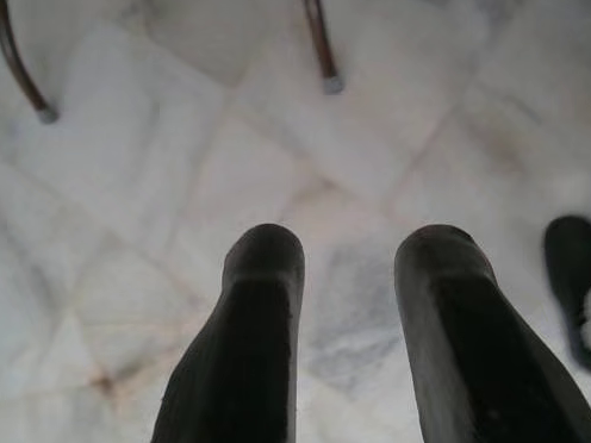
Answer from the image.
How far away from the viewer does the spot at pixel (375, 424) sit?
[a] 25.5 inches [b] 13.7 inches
[a]
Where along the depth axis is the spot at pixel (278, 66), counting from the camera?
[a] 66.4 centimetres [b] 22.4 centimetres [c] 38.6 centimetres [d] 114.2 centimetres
[a]
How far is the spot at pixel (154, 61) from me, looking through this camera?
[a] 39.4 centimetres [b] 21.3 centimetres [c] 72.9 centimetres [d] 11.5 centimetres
[c]
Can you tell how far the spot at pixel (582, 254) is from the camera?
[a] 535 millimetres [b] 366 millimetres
[a]
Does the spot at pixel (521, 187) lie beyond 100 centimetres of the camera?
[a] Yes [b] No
[b]
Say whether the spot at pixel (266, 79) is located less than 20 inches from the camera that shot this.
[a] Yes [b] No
[b]
